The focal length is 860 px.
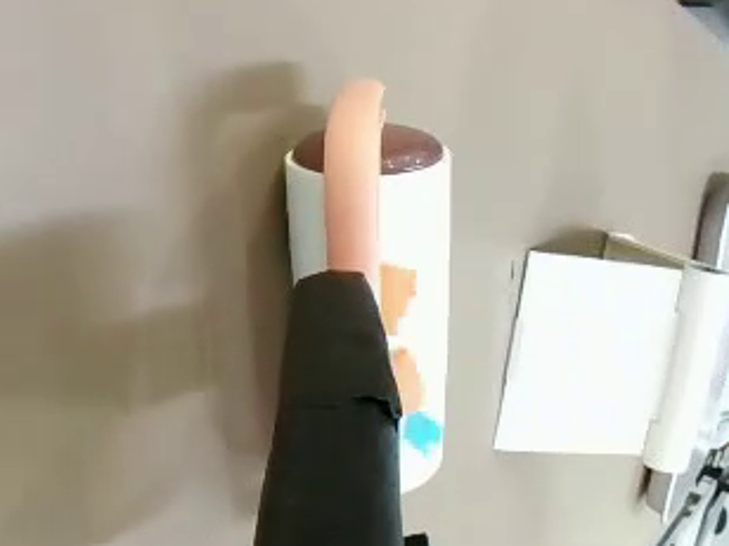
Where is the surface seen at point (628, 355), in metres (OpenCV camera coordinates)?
(0.134, 0.040, 0.420)

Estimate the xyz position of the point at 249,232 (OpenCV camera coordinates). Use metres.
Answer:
(-0.031, -0.011, 0.231)

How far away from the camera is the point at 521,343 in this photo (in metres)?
0.411

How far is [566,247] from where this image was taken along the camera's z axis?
0.450 meters

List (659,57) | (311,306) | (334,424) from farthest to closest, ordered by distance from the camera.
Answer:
(659,57) > (311,306) > (334,424)

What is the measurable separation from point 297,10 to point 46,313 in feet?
0.351

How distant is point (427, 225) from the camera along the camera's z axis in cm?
22.5

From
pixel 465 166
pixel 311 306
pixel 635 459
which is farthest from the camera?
pixel 635 459

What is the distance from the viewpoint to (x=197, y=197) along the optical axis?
0.694 ft

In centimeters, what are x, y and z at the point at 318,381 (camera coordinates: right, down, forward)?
(-0.8, 1.8, 14.4)

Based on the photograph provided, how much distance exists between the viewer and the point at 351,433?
0.426 ft

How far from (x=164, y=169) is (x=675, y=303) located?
0.302m

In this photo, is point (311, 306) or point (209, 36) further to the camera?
point (209, 36)

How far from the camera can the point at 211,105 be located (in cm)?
20.8

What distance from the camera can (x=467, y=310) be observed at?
35.9 centimetres

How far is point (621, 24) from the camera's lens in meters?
0.462

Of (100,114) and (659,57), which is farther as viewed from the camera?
(659,57)

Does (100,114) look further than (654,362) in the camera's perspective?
No

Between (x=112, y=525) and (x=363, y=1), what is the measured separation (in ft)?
0.547

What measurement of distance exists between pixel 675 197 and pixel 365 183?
0.532m

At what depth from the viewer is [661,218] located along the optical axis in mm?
626

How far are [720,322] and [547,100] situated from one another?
14.3 centimetres

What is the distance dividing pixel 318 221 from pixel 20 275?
7.4 cm
